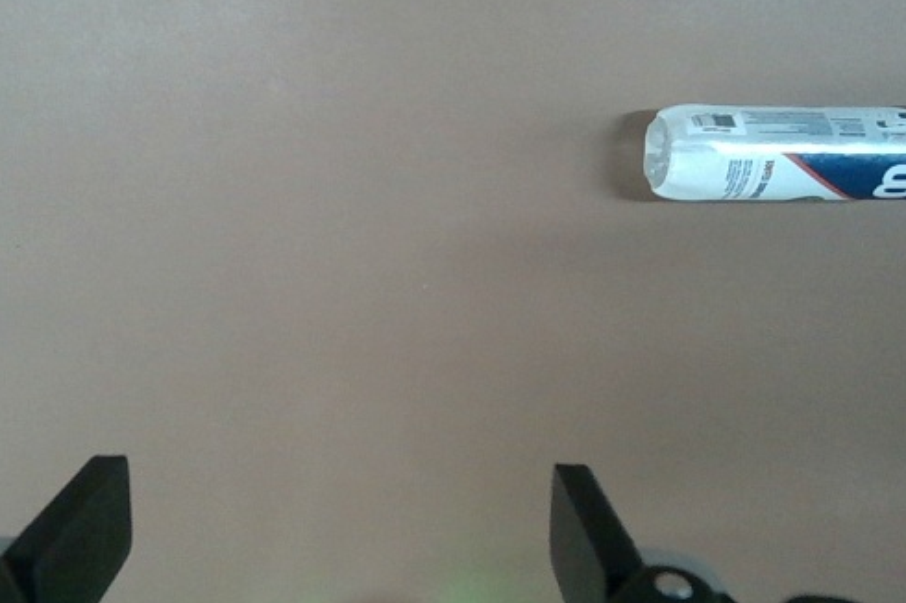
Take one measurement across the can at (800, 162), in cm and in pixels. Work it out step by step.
True size: about 6.9 cm
Edges: (800, 108), (800, 198)
Size in pixels = 198 - 108 = 90 px
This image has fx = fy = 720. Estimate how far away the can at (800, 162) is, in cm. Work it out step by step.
Depth = focal length * true size / size in pixels = 720 * 6.9 / 90 = 55.2 cm
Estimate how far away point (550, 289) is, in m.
0.634
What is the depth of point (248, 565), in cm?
69.8
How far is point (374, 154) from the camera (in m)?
0.605
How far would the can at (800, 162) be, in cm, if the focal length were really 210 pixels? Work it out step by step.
Depth = focal length * true size / size in pixels = 210 * 6.9 / 90 = 16.1 cm
